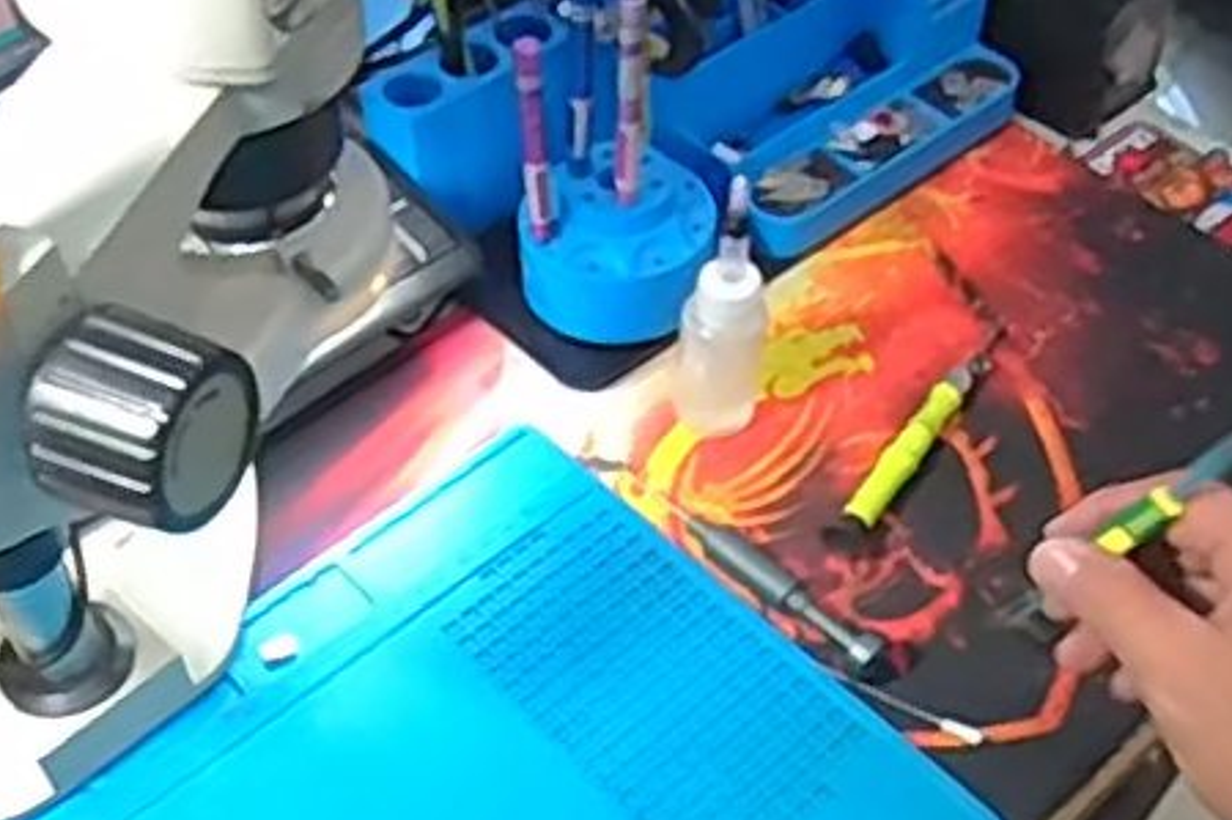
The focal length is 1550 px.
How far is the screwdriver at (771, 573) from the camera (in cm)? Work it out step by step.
Edges: (643, 485), (881, 668)
Actual size across the view ≈ 10.5 cm
Size in pixels = √((881 − 643)² + (668 − 485)²) = 300 px
Distance from the camera = focal length × actual size ÷ size in pixels = 1550 × 10.5 ÷ 300 = 54.2 cm
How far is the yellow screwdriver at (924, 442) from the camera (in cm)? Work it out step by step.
Edges: (997, 330), (836, 552)
Actual size across the view ≈ 10.2 cm
Size in pixels = √((997 − 836)² + (552 − 330)²) = 274 px
Distance from the camera = focal length × actual size ÷ size in pixels = 1550 × 10.2 ÷ 274 = 57.7 cm
